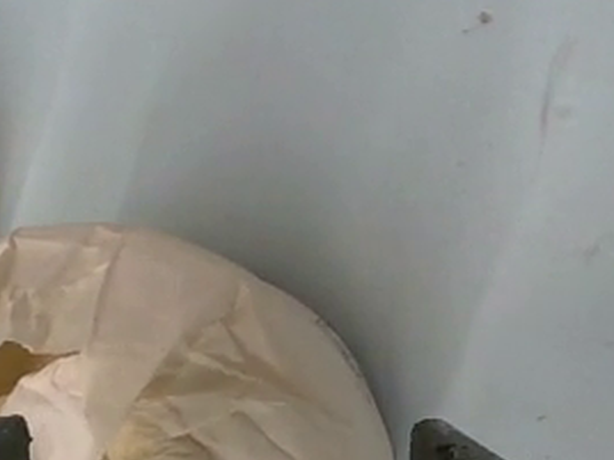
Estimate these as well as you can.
nearer to lens (point (30,296) / point (482,227))	point (30,296)
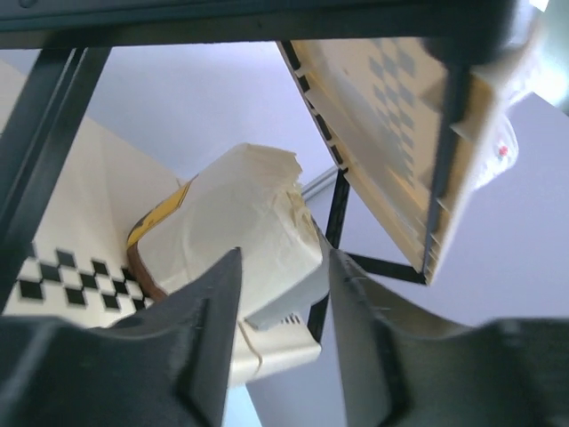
nearer to lens (point (4,213) / point (458,286))	point (4,213)
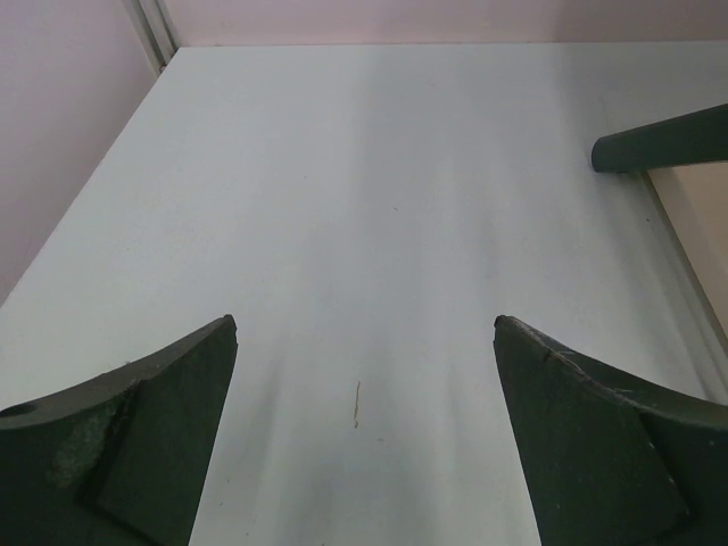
nearer to lens (point (609,170) / point (154,312))	point (154,312)
